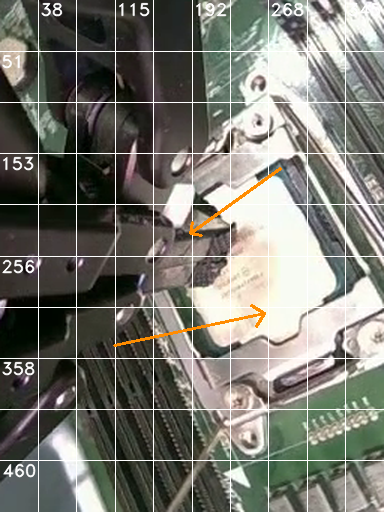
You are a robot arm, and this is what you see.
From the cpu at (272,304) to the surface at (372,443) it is 4.7 centimeters.
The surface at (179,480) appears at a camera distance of 19.9 centimeters.
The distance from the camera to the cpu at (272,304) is 17.6 centimeters.
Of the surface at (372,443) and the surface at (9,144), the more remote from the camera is the surface at (372,443).
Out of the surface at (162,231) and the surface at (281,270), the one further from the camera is the surface at (281,270).
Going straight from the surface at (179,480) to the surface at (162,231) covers 11.0 centimeters.
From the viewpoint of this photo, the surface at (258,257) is 17.7 centimeters away.
